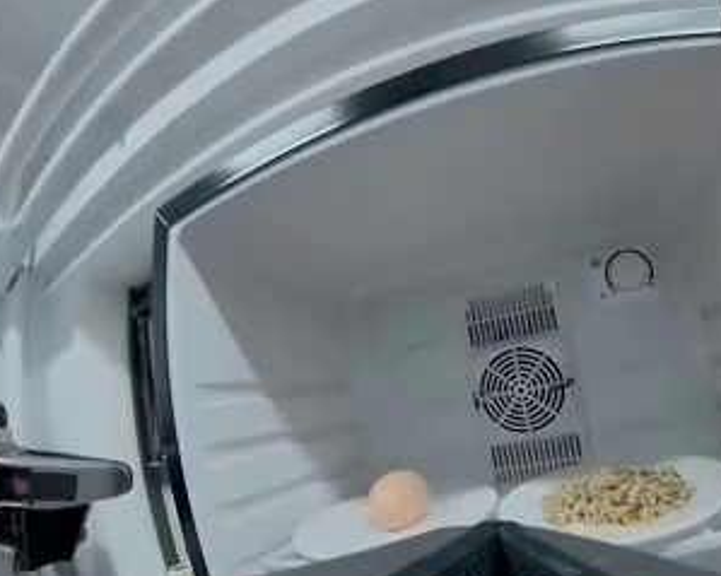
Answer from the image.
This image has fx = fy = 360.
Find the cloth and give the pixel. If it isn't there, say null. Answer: null
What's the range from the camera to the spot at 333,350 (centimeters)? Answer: 37.4
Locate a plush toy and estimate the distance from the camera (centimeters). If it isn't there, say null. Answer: null
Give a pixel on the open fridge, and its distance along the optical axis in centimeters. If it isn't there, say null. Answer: 338,353, 38.0 cm
